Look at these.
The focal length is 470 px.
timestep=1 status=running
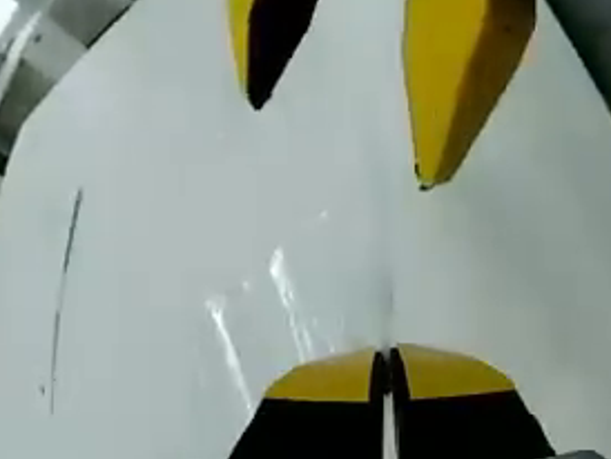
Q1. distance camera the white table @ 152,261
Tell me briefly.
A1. I'd say 410 mm.

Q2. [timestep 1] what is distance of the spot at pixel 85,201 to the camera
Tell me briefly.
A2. 569 mm.

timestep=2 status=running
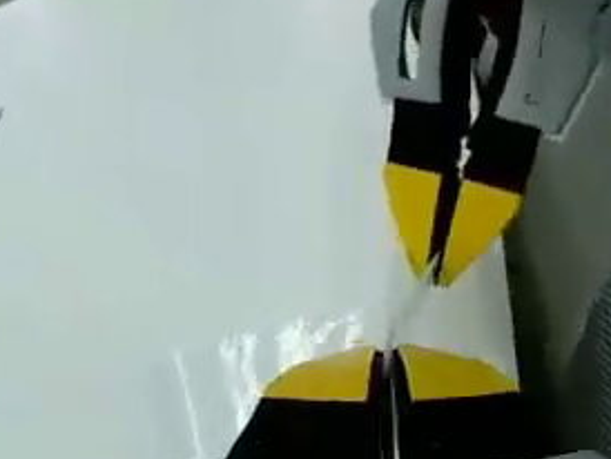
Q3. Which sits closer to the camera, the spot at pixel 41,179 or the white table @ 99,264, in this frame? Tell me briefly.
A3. The white table @ 99,264 is nearer the lens.

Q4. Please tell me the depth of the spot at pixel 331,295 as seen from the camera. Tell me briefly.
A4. Around 260 mm.

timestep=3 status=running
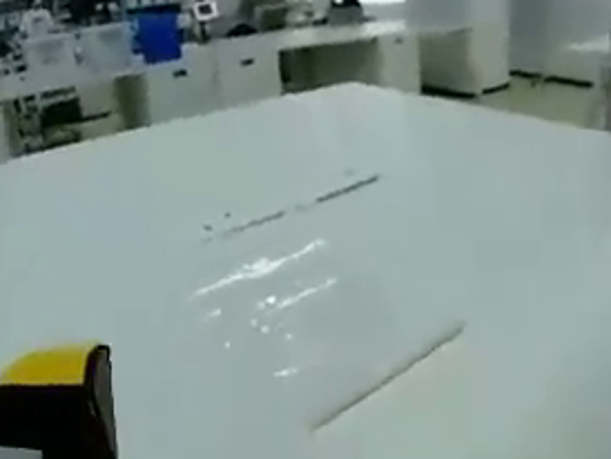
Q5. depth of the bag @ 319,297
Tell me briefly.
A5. I'd say 447 mm.

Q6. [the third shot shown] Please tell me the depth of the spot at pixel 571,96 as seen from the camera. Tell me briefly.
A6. I'd estimate 3758 mm.

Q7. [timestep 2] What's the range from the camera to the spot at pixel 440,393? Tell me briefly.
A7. It's about 88 mm away.

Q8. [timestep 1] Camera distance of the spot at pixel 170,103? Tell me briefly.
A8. That's 503 mm.

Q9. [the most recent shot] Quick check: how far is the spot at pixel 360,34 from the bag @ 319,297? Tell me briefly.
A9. Looks like 2960 mm.

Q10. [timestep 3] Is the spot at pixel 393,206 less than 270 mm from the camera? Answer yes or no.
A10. No.

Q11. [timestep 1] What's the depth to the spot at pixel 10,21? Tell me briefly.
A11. Roughly 3687 mm from the viewpoint.

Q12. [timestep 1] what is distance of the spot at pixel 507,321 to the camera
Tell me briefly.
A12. Estimated at 201 mm.

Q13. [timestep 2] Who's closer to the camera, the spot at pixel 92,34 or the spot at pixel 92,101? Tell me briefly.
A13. The spot at pixel 92,101.

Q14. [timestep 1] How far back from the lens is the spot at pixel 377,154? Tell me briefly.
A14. It's about 284 mm away.

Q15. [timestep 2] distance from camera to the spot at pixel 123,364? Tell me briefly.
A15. About 277 mm.

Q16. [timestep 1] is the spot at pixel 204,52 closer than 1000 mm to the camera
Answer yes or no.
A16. Yes.

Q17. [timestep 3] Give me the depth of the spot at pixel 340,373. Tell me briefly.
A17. The depth is 357 mm.

